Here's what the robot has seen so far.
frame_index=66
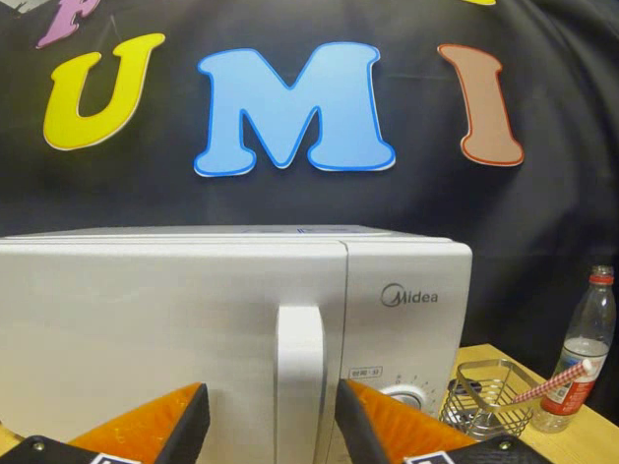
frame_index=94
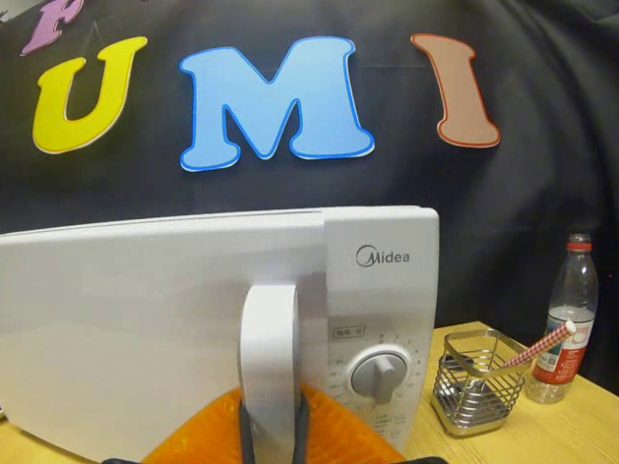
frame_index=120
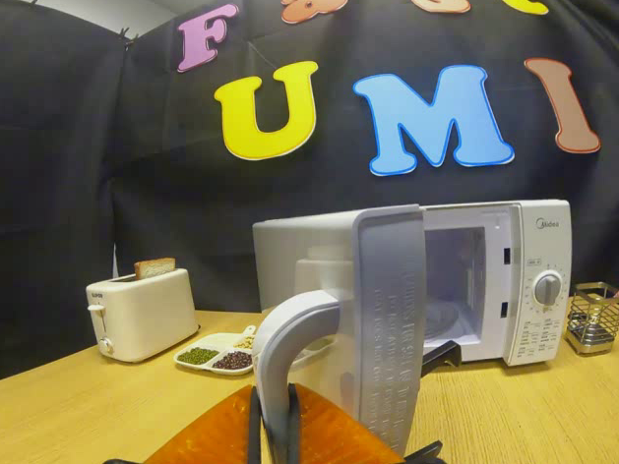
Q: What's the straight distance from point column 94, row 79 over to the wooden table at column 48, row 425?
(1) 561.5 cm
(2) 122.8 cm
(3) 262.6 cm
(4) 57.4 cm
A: 2
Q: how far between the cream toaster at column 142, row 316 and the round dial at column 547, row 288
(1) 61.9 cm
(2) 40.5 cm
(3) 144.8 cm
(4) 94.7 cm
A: 1
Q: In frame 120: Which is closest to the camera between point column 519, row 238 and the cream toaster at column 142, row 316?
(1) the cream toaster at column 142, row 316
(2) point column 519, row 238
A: 2
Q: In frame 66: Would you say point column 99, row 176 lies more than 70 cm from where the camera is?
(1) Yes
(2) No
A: 2
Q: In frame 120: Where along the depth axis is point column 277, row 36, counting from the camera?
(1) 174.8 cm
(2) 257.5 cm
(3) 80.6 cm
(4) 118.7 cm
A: 3
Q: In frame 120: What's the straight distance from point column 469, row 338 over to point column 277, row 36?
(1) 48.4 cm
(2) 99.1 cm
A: 2
